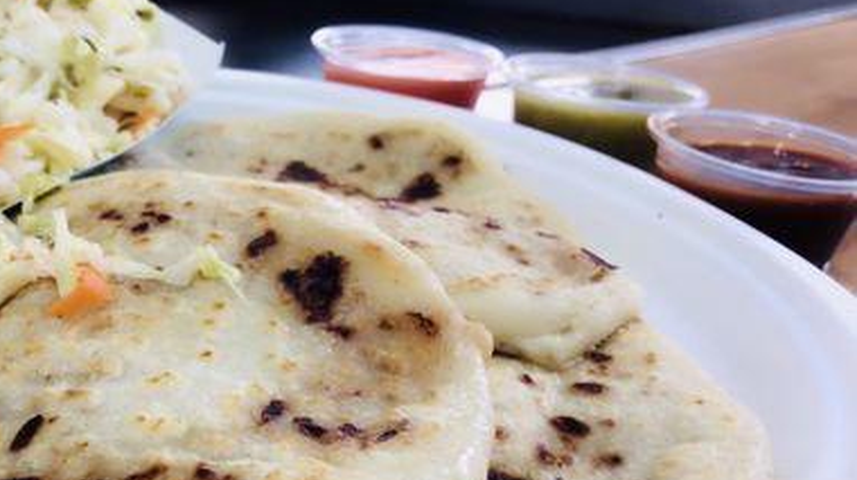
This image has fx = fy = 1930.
**What is the true length of the plastic sauce cup at (598, 102), not its size in pixels? Give it in centimetres.**
5.8 cm

**How long do you think the red sauce in cup at (407, 61) is? Give it in centimetres.**
5.5 cm

